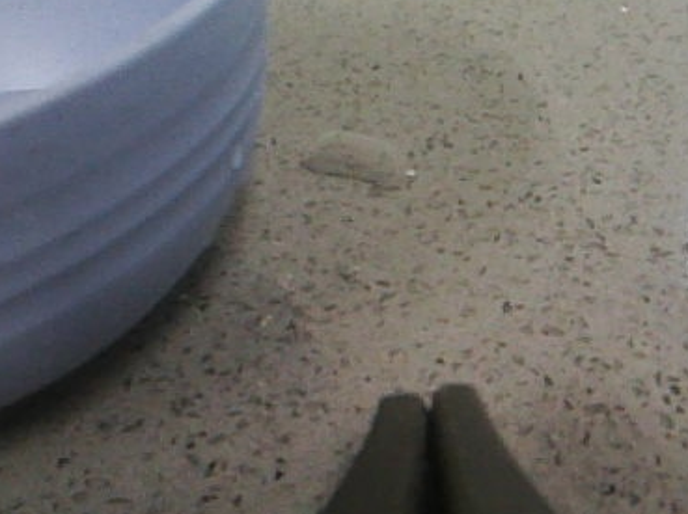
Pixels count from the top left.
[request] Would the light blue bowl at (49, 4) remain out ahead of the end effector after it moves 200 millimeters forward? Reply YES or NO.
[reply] NO
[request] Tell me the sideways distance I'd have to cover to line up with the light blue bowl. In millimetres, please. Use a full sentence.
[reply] For the fingers to line up with the light blue bowl, the hand should shift 91 millimeters to the left.
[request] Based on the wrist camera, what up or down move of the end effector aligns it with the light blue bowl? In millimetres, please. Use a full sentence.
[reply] Aligning the fingers with the light blue bowl, as seen in the wrist camera, takes a vertical move of 40 millimeters up.
